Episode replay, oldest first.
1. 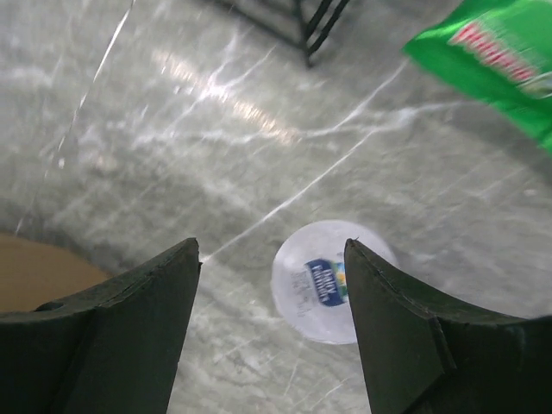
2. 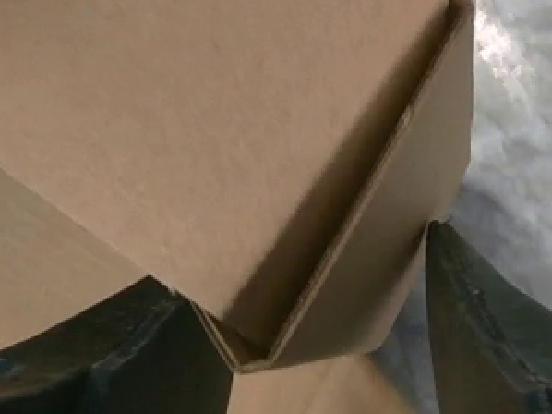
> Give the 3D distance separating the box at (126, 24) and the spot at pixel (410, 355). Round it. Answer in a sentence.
A string stretched from the box at (126, 24) to the spot at pixel (410, 355) would measure 14 centimeters.
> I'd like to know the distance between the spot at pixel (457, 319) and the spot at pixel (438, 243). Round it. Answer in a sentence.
The direct distance between the spot at pixel (457, 319) and the spot at pixel (438, 243) works out to 3 centimeters.
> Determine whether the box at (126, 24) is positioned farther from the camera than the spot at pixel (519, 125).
Nope.
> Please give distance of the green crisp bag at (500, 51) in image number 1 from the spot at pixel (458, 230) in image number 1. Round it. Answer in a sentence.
The distance from the green crisp bag at (500, 51) in image number 1 to the spot at pixel (458, 230) in image number 1 is 13 centimeters.
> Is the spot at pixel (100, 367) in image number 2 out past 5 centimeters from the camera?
Yep.
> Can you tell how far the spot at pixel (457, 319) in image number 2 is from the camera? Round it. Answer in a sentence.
The spot at pixel (457, 319) in image number 2 appears at a camera distance of 9 centimeters.
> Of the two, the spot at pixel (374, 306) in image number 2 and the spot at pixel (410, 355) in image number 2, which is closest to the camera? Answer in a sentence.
Looking at the spot at pixel (374, 306) in image number 2 and the spot at pixel (410, 355) in image number 2, what sits nearer the lens is the spot at pixel (374, 306) in image number 2.
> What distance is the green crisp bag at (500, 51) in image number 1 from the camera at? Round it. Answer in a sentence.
The green crisp bag at (500, 51) in image number 1 lies at roughly 16 centimeters from the camera.
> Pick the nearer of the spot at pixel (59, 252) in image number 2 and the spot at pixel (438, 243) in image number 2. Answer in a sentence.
From the camera's viewpoint, the closer of the spot at pixel (59, 252) in image number 2 and the spot at pixel (438, 243) in image number 2 is the spot at pixel (438, 243) in image number 2.
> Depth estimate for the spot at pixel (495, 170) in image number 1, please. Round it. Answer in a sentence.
The spot at pixel (495, 170) in image number 1 sits 24 centimeters from the camera.
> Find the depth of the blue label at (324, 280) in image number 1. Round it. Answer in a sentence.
The blue label at (324, 280) in image number 1 is at a depth of 20 centimeters.
